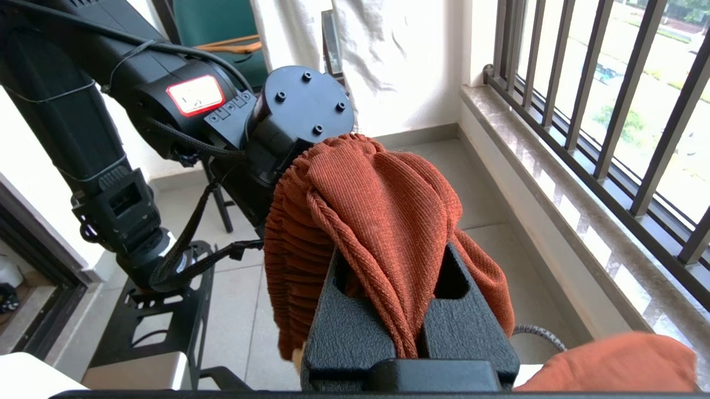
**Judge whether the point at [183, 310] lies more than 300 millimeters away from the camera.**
yes

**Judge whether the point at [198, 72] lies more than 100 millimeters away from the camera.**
yes

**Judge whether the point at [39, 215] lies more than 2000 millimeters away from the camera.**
no

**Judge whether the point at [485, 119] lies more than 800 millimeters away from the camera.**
yes

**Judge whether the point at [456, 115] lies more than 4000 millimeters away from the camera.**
no

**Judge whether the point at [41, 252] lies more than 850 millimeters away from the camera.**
yes

